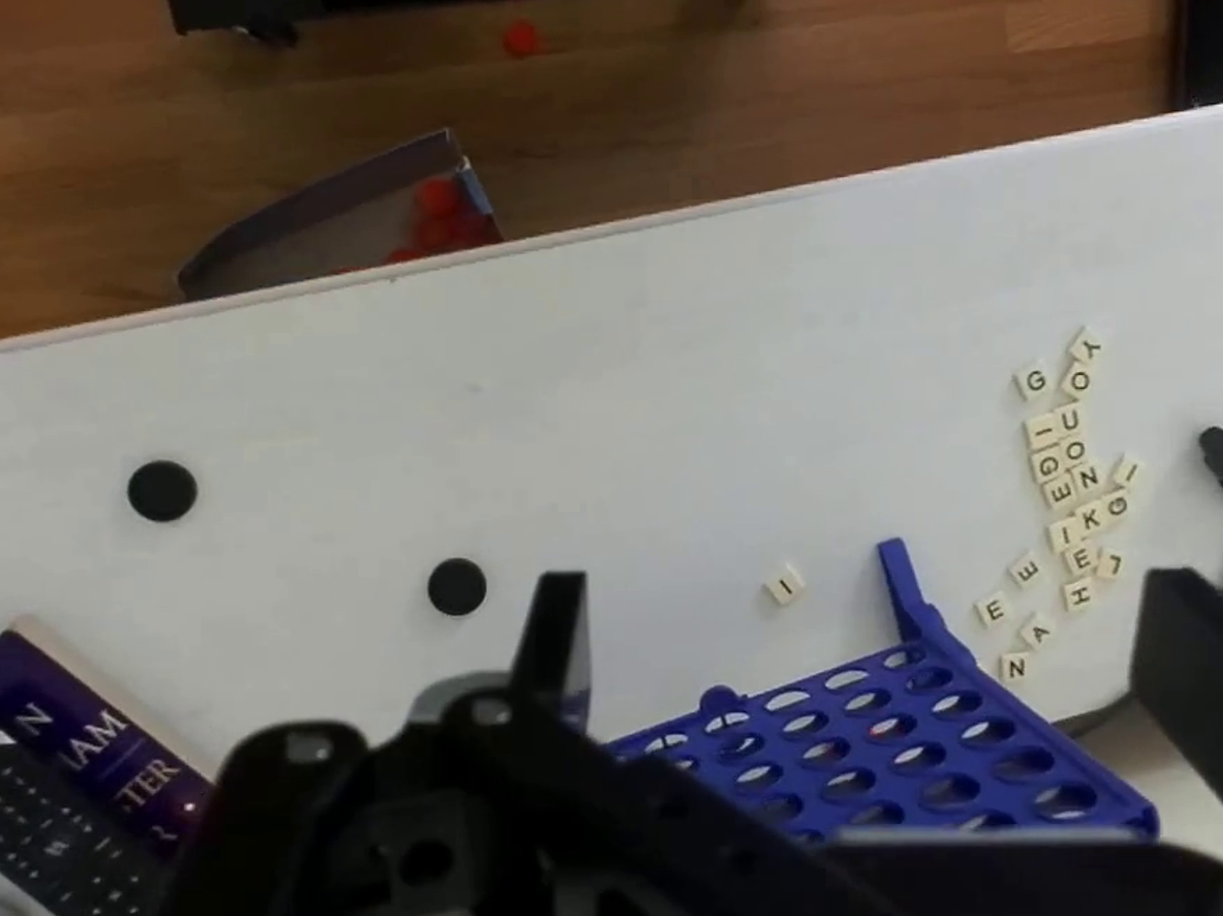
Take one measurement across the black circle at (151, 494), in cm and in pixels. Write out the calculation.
True span ≈ 3.3 cm
Opposite edges: (129, 502), (194, 480)
Span in the image = √((194 − 129)² + (502 − 480)²) = 69 px
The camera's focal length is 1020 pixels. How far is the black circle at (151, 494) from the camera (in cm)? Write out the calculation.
Depth = focal length × true span ÷ span in the image = 1020 × 3.3 ÷ 69 = 48.8 cm
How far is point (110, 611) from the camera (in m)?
0.536
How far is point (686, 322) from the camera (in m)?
0.569
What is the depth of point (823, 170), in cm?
121.3
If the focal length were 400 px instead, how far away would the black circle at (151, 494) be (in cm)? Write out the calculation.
Depth = focal length × true span ÷ span in the image = 400 × 3.3 ÷ 69 = 19.1 cm
